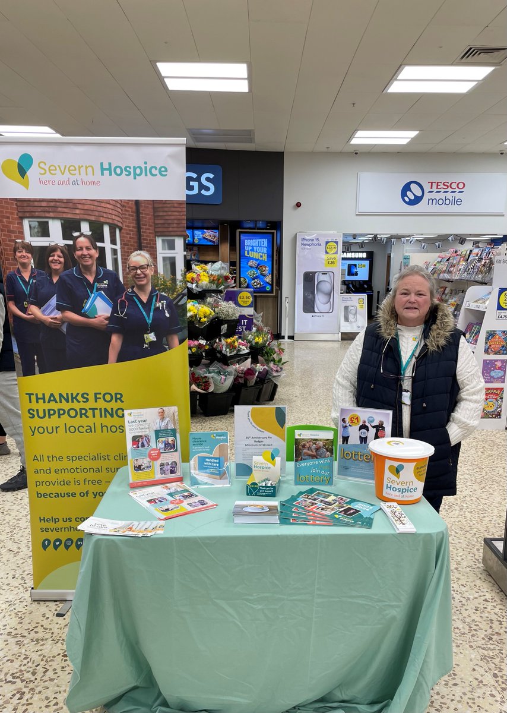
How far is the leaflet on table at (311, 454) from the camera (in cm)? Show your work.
Opposite edges: (314, 430), (314, 486)
Real size ≈ 21.3 cm
Size in pixels = 486 - 430 = 56 px
Focal length ≈ 460 px
Distance = focal length · real size / size in pixels = 460 · 21.3 / 56 = 175.0 cm
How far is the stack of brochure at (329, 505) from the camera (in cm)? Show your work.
Opposite edges: (280, 503), (379, 508)
Real size ≈ 34.0 cm
Size in pixels = √((379 - 280)² + (508 - 503)²) = 99 px
Distance = focal length · real size / size in pixels = 460 · 34.0 / 99 = 158.0 cm
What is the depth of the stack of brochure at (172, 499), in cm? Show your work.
Opposite edges: (129, 493), (216, 505)
Real size ≈ 32.1 cm
Size in pixels = √((216 - 129)² + (505 - 493)²) = 88 px
Distance = focal length · real size / size in pixels = 460 · 32.1 / 88 = 167.8 cm
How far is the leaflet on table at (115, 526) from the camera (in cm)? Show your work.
Opposite edges: (79, 525), (164, 530)
Real size ≈ 27.7 cm
Size in pixels = √((164 - 79)² + (530 - 525)²) = 85 px
Distance = focal length · real size / size in pixels = 460 · 27.7 / 85 = 149.9 cm
